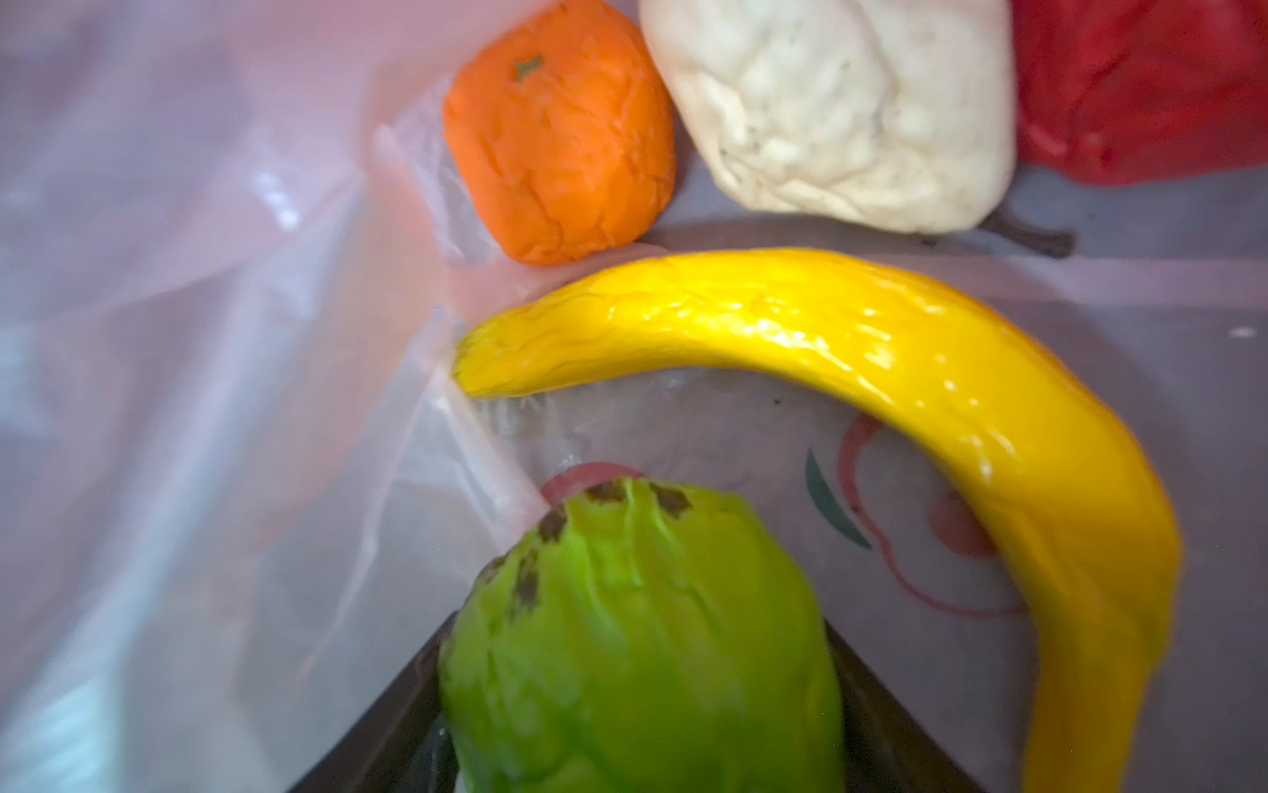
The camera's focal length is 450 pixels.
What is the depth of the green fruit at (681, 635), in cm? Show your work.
Actual size ~ 6.4 cm
Opposite edges: (450, 635), (825, 635)
Size in pixels = 825 - 450 = 375 px
Depth = focal length * actual size / size in pixels = 450 * 6.4 / 375 = 7.7 cm
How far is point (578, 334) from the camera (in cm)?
12.4
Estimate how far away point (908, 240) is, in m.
0.112
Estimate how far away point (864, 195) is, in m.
0.099
